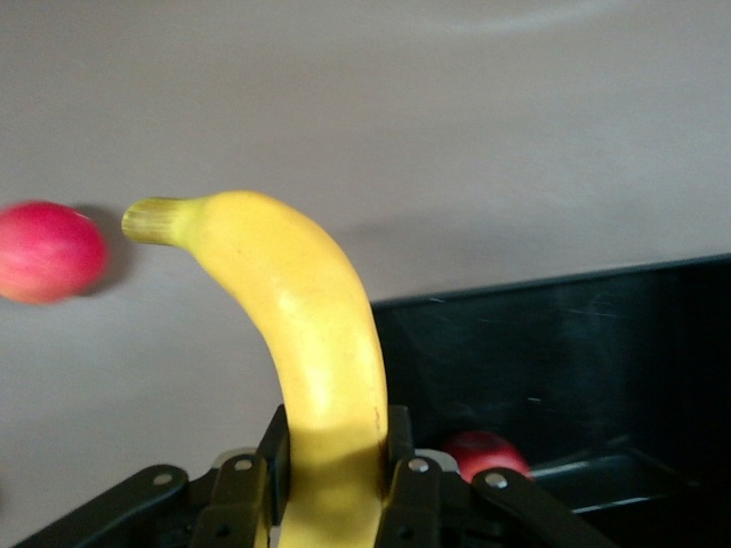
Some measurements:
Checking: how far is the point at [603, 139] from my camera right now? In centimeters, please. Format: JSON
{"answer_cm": 40.5}
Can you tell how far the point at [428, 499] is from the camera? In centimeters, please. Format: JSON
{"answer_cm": 10.0}
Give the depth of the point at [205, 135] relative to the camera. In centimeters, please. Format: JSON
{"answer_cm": 37.3}
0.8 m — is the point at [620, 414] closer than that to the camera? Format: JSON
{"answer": true}
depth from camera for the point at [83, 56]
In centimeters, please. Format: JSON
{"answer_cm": 36.3}
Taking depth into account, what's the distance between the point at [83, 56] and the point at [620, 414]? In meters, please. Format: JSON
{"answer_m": 0.567}
